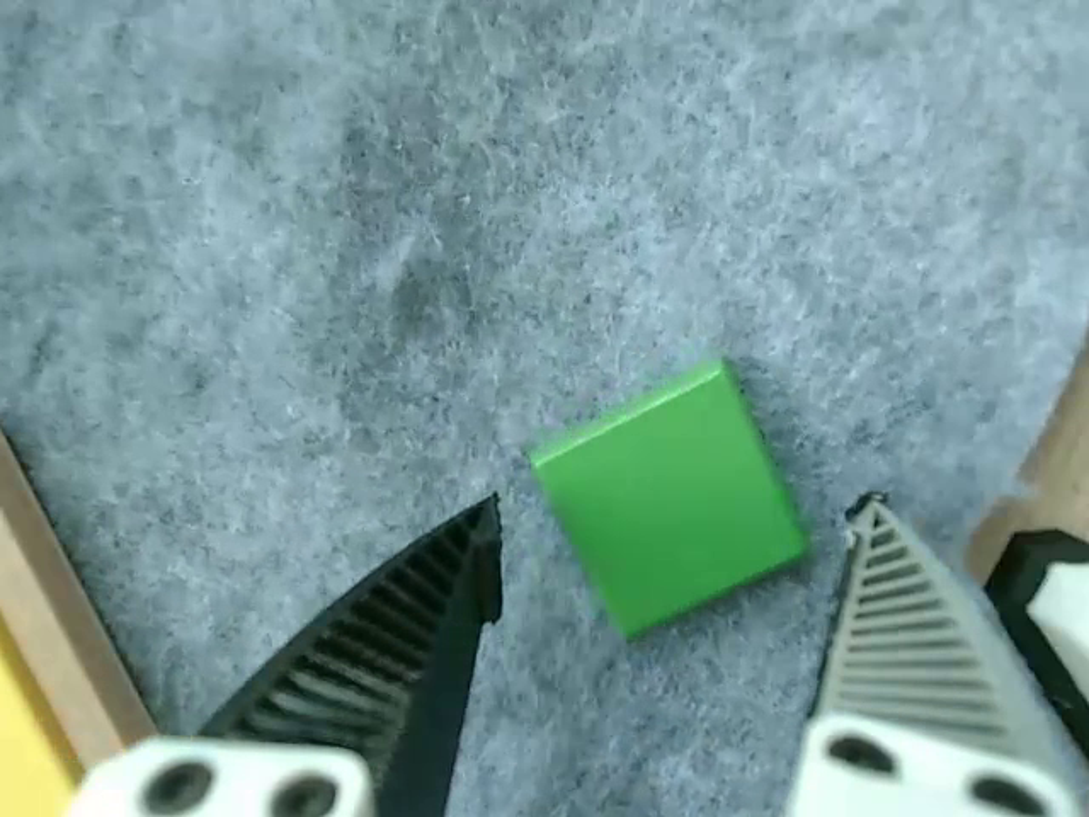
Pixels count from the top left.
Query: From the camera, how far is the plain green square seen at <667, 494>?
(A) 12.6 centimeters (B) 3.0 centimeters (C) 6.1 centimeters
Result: (A) 12.6 centimeters
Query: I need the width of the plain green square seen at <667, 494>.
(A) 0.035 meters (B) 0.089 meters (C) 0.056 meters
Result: (A) 0.035 meters
